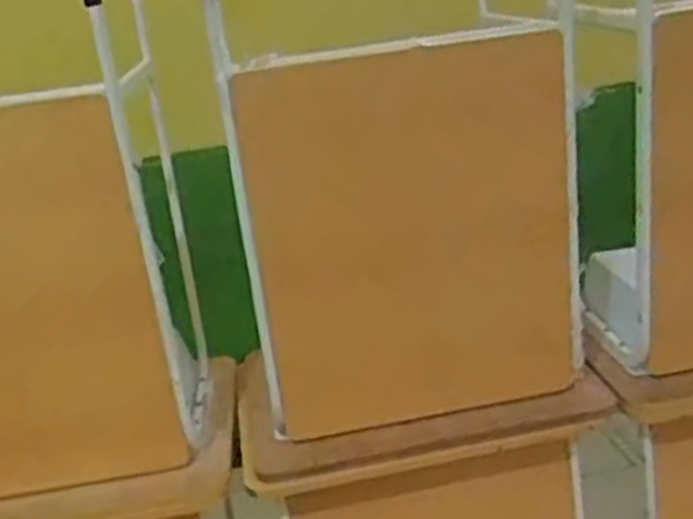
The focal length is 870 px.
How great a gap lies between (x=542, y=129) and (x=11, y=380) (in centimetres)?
93.6

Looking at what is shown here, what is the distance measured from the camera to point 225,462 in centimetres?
148.7

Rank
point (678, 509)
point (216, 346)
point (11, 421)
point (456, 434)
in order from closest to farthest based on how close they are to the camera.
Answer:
1. point (11, 421)
2. point (456, 434)
3. point (678, 509)
4. point (216, 346)

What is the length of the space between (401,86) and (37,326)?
716mm

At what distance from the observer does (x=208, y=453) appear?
1.471 metres

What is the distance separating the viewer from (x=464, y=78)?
142.1 cm

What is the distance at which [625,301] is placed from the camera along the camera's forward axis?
1635mm

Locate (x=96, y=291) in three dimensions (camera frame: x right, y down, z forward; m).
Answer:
(-0.357, 0.046, 1.258)

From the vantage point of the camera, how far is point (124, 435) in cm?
134.8

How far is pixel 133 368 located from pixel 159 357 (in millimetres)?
41

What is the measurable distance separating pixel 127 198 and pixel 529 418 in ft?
2.372

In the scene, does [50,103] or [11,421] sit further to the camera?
[11,421]

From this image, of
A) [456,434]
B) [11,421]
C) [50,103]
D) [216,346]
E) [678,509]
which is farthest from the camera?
[216,346]

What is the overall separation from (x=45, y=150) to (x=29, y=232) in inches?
4.62

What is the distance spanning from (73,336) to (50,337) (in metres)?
0.032

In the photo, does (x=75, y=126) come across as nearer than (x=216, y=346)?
Yes

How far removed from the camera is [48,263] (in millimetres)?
1232

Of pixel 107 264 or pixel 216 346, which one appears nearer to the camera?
pixel 107 264

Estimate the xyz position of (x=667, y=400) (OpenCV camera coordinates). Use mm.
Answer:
(532, 234, 1442)

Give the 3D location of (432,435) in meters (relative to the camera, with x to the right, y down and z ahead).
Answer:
(0.139, 0.284, 1.418)

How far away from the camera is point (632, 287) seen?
5.264 feet

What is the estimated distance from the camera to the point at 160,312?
4.348 ft

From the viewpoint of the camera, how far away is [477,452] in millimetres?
1426
